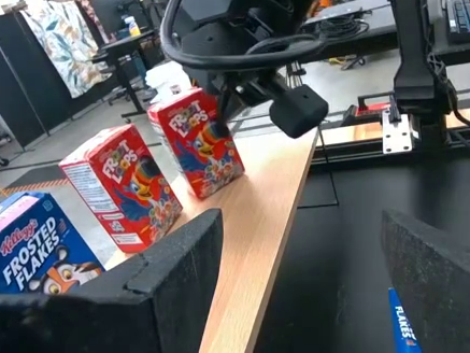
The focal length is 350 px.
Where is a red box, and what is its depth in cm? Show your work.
Position in the image: (111, 170)
Edge pixels: (93, 211), (157, 165)
Size in the image = √((157 − 93)² + (211 − 165)²) = 79 px
Real size ≈ 7.9 cm
Distance from the camera = focal length × real size / size in the image = 350 × 7.9 / 79 = 35.0 cm
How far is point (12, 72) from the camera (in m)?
4.252
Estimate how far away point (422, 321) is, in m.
0.082
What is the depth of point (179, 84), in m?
3.686
